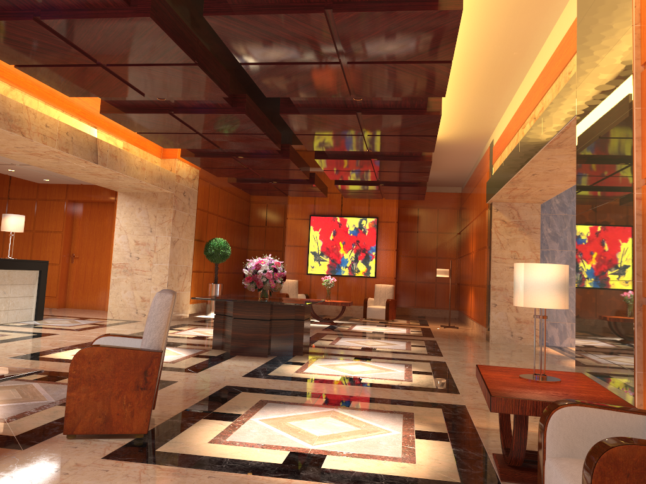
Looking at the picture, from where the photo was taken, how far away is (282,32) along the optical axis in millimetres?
5018

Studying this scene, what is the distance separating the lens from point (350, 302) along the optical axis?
13.2m

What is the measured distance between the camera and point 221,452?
11.4 ft

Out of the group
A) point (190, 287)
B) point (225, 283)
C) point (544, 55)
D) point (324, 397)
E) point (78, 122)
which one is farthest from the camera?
point (225, 283)

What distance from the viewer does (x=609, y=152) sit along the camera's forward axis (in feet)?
14.1

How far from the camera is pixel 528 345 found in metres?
10.6

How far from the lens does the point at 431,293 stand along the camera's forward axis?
17736 mm

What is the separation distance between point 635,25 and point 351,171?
7.74 meters

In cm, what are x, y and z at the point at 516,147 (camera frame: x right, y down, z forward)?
(283, -105, 817)

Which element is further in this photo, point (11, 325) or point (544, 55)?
point (11, 325)

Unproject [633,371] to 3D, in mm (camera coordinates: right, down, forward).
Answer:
(2060, 1008, 3707)

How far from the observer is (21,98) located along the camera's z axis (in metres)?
7.77

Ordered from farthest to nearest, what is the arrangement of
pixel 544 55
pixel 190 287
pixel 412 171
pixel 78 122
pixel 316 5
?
pixel 190 287 → pixel 412 171 → pixel 78 122 → pixel 544 55 → pixel 316 5

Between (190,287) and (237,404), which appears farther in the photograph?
(190,287)

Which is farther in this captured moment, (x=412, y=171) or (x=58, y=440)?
(x=412, y=171)

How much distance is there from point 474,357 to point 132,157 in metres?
6.84

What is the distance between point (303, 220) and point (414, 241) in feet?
12.8

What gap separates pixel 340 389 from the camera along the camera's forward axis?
18.3 ft

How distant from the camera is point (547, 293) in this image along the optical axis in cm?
347

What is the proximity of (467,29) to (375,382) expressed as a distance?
4303 mm

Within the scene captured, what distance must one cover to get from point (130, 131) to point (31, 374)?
27.1 ft

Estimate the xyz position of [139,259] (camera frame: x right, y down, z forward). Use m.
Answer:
(-3.95, 0.87, 12.01)

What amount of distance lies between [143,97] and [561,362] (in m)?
7.14
